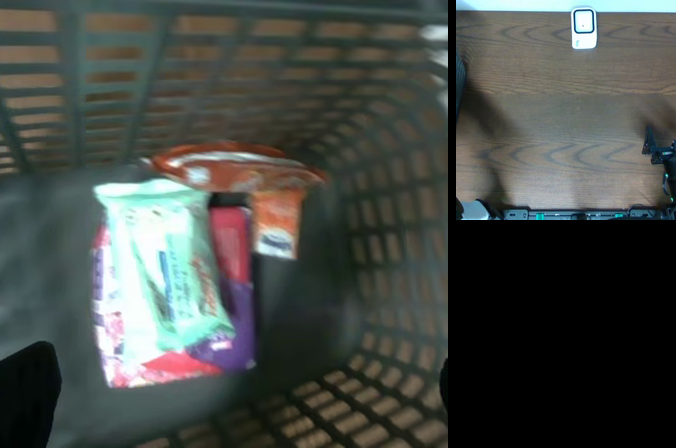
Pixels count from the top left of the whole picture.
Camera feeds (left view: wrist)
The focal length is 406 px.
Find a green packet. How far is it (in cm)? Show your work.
Position in the image: (164, 280)
Edges: (149, 180), (182, 349)
Span in pixels = √((182 − 149)² + (349 − 180)²) = 172 px
True span ≈ 13.3 cm
Distance = focal length × true span / span in pixels = 406 × 13.3 / 172 = 31.4 cm
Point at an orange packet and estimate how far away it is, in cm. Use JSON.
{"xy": [239, 164], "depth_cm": 34.8}
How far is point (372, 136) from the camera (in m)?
0.361
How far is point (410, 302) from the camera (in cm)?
36.8
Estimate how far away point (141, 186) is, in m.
0.320
